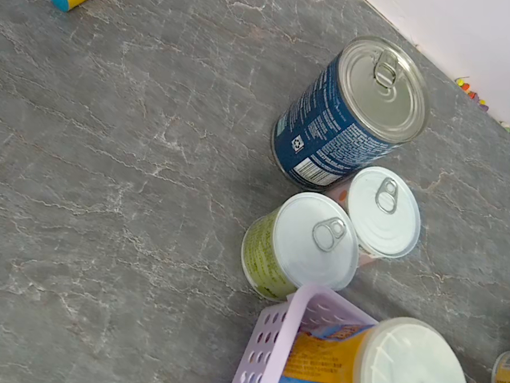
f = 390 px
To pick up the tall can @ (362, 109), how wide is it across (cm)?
It measures about 7.6 cm.
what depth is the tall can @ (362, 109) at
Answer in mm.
Close to 281 mm.
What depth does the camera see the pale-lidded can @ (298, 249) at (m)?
It's roughly 0.287 m from the lens.
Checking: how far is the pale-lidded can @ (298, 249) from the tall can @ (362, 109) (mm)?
They're about 107 mm apart.
